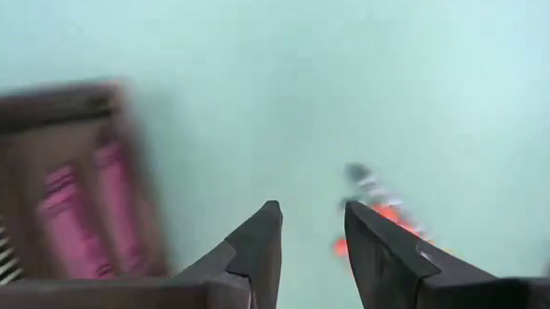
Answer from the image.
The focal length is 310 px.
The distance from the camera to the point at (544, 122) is 26.2 cm.
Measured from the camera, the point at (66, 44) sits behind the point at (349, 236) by 8.2 cm.
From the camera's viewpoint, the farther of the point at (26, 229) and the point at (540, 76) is the point at (540, 76).
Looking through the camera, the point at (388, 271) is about 7.0 cm away.
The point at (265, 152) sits 21.4 cm from the camera.
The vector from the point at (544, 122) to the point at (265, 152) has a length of 25.0 cm.
